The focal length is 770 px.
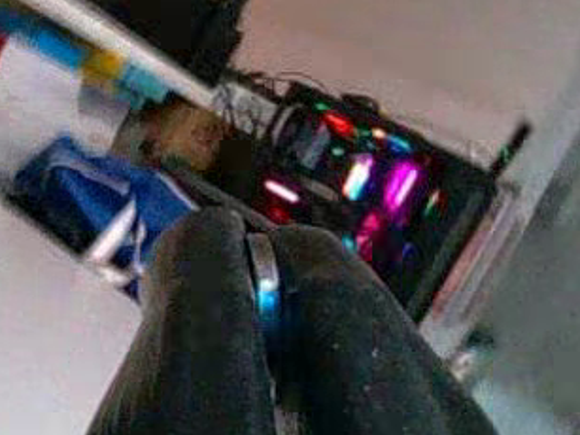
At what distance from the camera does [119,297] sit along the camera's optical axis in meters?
0.820

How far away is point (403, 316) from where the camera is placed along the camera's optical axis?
80mm

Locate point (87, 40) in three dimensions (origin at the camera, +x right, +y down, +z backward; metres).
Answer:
(-0.314, -0.273, -1.147)

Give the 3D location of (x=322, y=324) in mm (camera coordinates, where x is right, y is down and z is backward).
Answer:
(3, 10, -76)

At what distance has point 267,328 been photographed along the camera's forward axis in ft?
0.271

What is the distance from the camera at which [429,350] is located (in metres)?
0.076

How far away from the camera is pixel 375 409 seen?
6.6 cm

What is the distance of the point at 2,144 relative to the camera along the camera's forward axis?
1.104 meters

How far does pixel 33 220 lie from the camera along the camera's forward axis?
1036mm

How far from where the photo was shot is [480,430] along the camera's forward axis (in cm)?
6.8

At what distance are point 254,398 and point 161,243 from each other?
0.032m

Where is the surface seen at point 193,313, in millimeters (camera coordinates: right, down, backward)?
(-9, 9, -72)

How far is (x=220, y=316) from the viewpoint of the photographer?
0.072 metres
